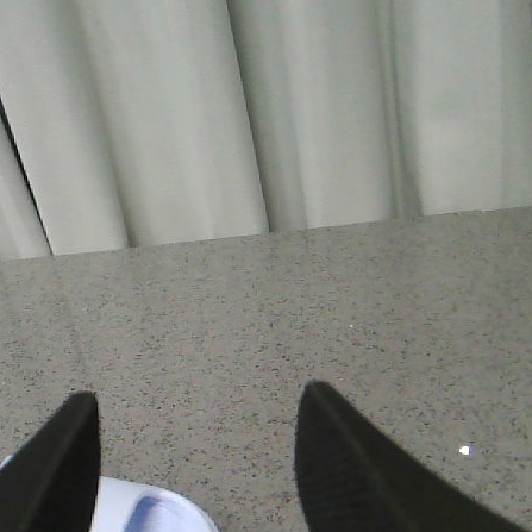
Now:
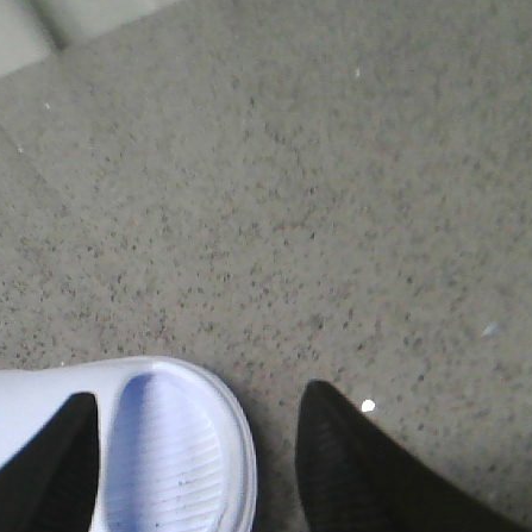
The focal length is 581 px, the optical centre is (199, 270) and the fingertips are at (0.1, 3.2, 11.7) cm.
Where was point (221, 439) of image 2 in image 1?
out of view
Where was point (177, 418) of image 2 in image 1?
out of view
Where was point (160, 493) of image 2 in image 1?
out of view
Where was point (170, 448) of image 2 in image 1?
out of view
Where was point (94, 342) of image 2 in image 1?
[112, 471]
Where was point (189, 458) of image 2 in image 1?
out of view
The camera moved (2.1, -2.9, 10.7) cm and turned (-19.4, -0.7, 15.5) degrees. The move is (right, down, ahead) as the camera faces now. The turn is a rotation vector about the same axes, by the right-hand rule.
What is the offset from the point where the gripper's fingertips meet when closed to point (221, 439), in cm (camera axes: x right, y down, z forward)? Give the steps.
Match in image 1: out of view, so can't triangulate
Depth ≈ 21.2 cm
Right of the camera = (x - centre x) · depth / focal length = (221 - 199) · 21.2 / 581 = 0.8 cm
Down from the camera = (y - centre y) · depth / focal length = (439 - 270) · 21.2 / 581 = 6.2 cm
From the fingertips = (right, down, depth) - fingertips = (0.8, 6.2, 21.2) - (0.1, 3.2, 11.7) = (0.7, 3.0, 9.5) cm
Between the fingers? no
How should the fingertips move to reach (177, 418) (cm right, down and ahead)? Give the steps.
Match in image 1: out of view, so can't triangulate
Depth ≈ 23.3 cm
Right of the camera = (x - centre x) · depth / focal length = (177 - 199) · 23.3 / 581 = -0.9 cm
Down from the camera = (y - centre y) · depth / focal length = (418 - 270) · 23.3 / 581 = 5.9 cm
From the fingertips = (right, down, depth) - fingertips = (-0.9, 5.9, 23.3) - (0.1, 3.2, 11.7) = (-1.0, 2.7, 11.6) cm
Between the fingers? no
